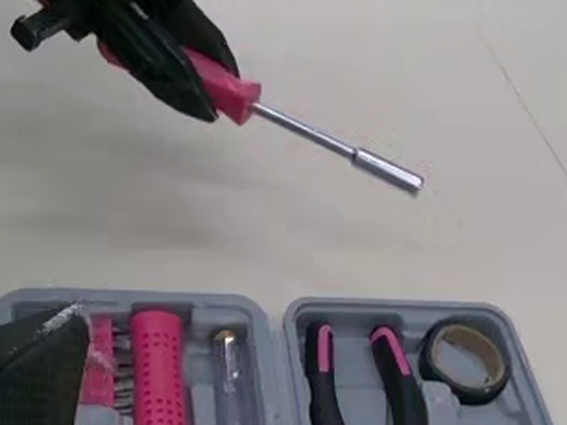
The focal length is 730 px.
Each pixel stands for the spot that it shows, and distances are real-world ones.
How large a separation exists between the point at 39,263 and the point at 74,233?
0.082 feet

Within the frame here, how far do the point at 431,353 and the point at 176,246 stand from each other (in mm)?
139

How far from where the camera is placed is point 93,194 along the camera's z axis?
1.271 feet

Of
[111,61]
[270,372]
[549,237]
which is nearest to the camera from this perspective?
[270,372]

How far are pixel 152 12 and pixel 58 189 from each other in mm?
108

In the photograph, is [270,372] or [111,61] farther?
[111,61]

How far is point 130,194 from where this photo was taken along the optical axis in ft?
1.285

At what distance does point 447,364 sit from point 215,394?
0.373 ft

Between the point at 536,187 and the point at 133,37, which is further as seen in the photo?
the point at 536,187

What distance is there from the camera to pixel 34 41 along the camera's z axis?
31.2cm

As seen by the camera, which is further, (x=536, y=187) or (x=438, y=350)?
(x=536, y=187)

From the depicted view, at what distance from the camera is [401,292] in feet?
1.255

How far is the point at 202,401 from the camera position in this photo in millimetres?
298

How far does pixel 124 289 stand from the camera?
1.141 ft

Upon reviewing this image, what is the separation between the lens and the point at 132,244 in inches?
14.48

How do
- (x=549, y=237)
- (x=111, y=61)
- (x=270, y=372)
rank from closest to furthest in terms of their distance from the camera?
(x=270, y=372)
(x=111, y=61)
(x=549, y=237)

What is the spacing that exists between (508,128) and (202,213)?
24.8 cm

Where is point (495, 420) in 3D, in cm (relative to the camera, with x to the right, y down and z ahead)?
(9.8, 9.6, 32.6)

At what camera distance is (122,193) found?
0.392 m

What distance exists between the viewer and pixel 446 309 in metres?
0.354

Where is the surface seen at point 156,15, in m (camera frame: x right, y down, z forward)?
(-0.059, -0.089, 0.341)

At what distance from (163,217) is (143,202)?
1.5cm

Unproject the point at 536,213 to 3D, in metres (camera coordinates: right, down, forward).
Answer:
(0.161, 0.001, 0.459)
